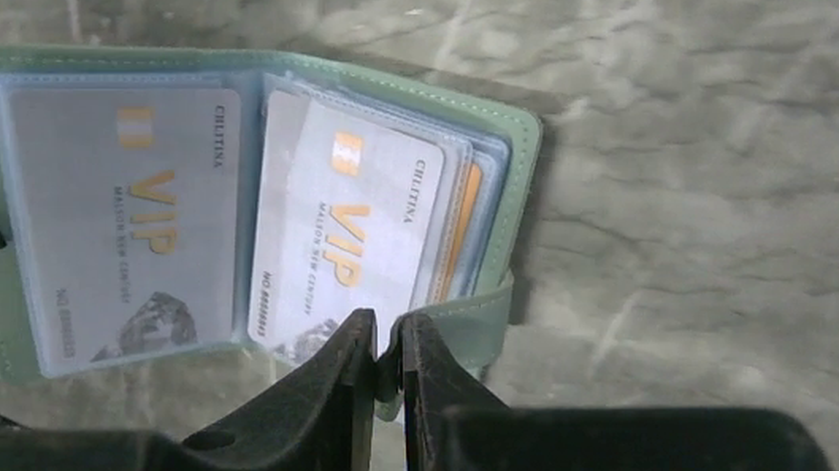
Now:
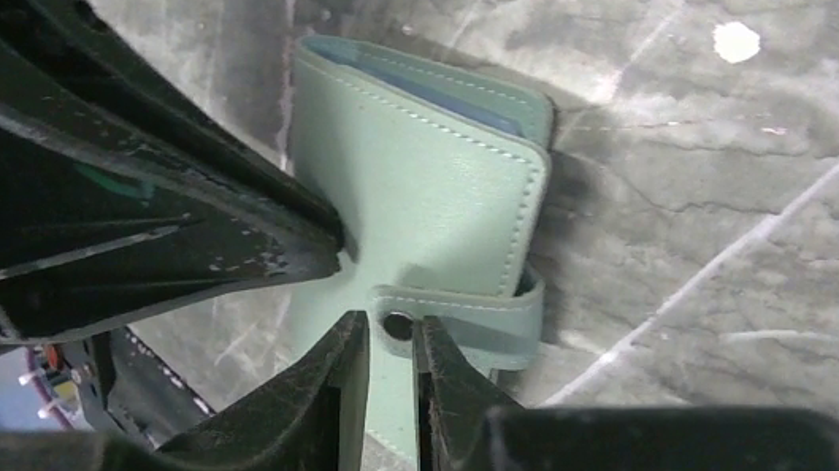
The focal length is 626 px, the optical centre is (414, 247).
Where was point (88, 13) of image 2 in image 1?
moved
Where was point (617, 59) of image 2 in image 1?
out of view
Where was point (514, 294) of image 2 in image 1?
moved
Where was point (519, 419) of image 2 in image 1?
on the gripper
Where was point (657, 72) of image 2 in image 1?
out of view
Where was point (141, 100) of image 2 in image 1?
moved
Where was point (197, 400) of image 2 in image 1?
hidden
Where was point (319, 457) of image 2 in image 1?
on the gripper
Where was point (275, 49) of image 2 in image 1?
hidden
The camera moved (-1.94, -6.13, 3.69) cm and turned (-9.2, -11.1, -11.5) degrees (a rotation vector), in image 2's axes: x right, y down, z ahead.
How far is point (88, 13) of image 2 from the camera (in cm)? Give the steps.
Same point in image 1: it moved, so can't triangulate
Estimated depth ≈ 14.6 cm
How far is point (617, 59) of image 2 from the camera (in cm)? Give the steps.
Same point in image 1: out of view, so can't triangulate
Estimated depth ≈ 12.4 cm
